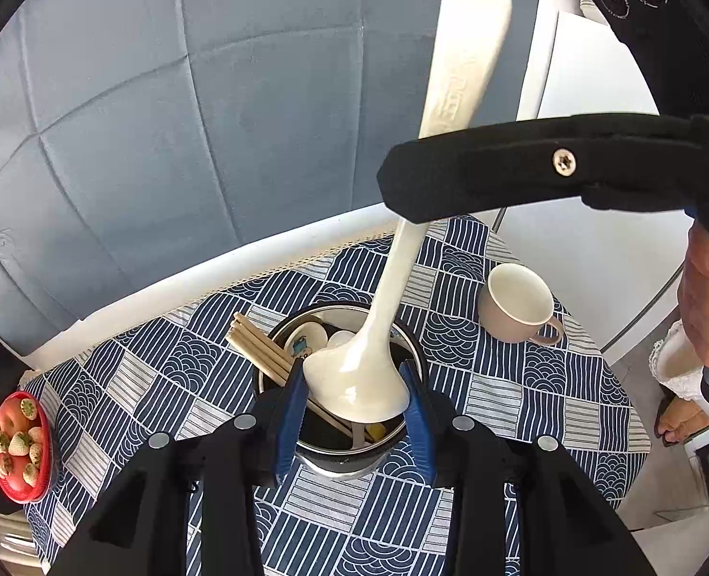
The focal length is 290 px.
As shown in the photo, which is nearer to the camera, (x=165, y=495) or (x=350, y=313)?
(x=165, y=495)

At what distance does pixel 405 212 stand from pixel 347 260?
37.5 cm

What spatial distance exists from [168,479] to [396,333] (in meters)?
0.158

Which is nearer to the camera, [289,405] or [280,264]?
[289,405]

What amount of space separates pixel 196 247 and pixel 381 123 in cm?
33.4

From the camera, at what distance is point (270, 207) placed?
1.362ft

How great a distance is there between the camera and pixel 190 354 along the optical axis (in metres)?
0.336

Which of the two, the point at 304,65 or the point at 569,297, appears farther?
the point at 569,297

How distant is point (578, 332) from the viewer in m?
0.363

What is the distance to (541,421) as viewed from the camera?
284mm

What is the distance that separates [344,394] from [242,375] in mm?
261

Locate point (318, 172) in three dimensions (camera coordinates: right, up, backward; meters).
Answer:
(-0.052, 0.171, -0.407)

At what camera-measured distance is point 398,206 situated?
0.201 ft

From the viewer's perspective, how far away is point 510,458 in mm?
64

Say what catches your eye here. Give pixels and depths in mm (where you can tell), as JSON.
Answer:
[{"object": "blue padded headboard", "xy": [162, 126], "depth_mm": 247}, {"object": "beige cup", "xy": [514, 300], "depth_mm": 364}, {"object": "large white rice paddle", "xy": [395, 289]}, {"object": "dark metal utensil pot", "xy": [408, 352]}]

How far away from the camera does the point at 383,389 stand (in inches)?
4.21

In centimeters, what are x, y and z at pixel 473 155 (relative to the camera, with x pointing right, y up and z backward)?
(2.2, 2.5, -4.8)

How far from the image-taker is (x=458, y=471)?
0.207 ft
